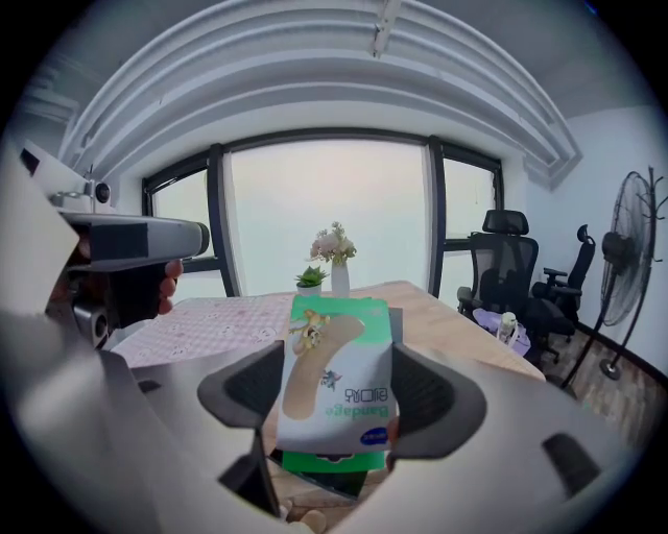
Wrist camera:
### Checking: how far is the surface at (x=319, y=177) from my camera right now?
1060mm or so.

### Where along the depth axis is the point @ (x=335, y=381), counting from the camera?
Roughly 81mm from the viewpoint.

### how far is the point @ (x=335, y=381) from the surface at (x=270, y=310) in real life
I get 644mm.

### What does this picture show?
A gripper holds a green and white bandage box with cartoon characters in front of a table with plants, in a room with large windows, black office chairs and a standing fan.

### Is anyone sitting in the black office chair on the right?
No, it has no person in it.

